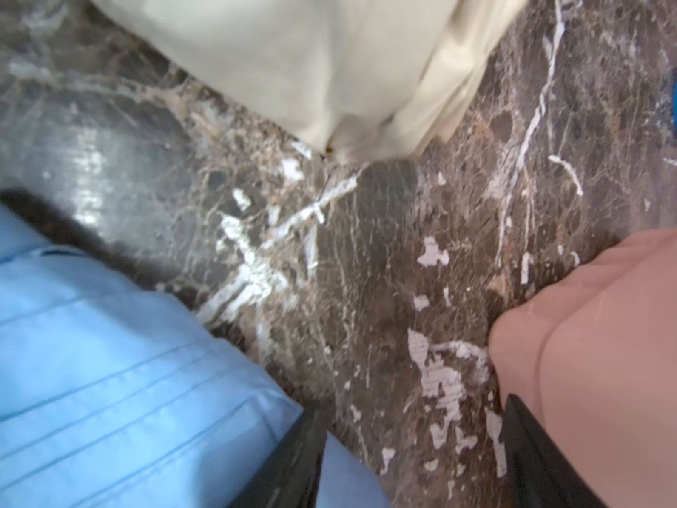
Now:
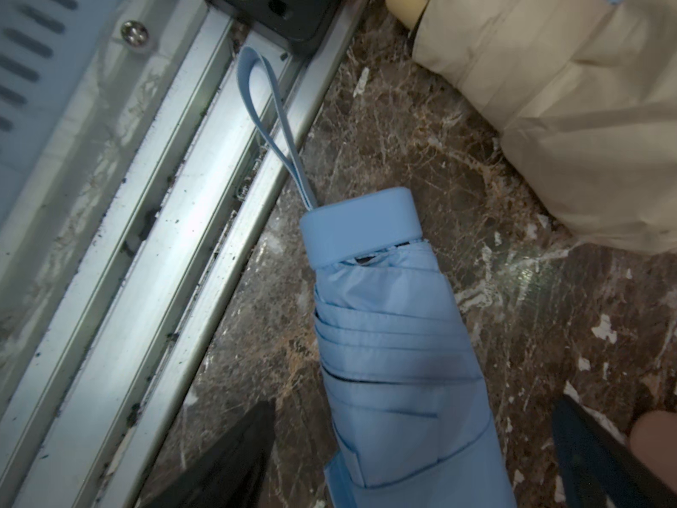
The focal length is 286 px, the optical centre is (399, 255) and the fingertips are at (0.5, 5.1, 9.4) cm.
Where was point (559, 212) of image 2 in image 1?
[296, 132]
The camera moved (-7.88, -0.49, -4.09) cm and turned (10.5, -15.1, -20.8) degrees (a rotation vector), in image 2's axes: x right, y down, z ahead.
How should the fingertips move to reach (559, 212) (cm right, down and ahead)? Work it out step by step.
In image 1: (296, 132)
Lens distortion: small
Without the rotation = (296, 132) rotated by (-10.5, 15.1, 20.8) degrees = (414, 180)
Disparity in x = 414 − 559 = -145 px
Pixels from centre = 414 − 399 = 15 px
Depth = (focal length × move right − pixels from centre × move ahead) / disparity = (286 × (-7.88) − 15 × (-4.09)) / (-145) = (-2253.68 − (-61.35)) / (-145) = -2192.33 / (-145) = 15.1 cm
Right of the camera ≈ 8.5 cm
Down from the camera ≈ -2.1 cm
From the fingertips = (right, down, depth) − fingertips = (8.5, -2.1, 15.1) − (0.5, 5.1, 9.4) = (8.0, -7.2, 5.7) cm
Between the fingers? no
